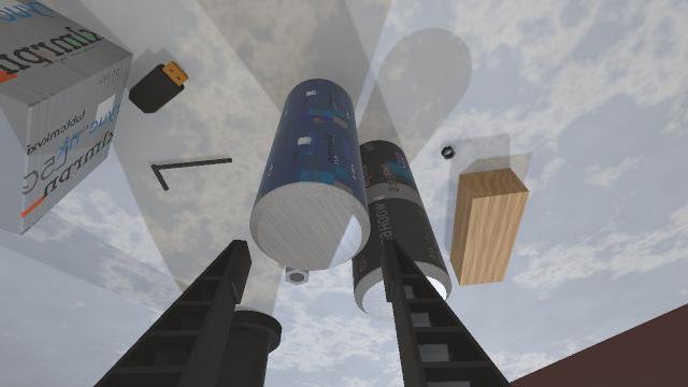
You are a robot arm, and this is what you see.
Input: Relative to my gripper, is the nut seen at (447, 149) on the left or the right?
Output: Right
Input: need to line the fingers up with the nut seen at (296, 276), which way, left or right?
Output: Left
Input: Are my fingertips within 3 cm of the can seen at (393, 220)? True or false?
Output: False
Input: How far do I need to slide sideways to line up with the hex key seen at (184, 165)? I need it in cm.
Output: Left by 12 cm
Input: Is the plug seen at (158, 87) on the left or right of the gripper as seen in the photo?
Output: Left
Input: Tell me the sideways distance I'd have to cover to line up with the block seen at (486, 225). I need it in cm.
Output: Right by 14 cm
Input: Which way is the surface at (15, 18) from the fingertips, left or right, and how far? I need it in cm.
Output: Left by 16 cm
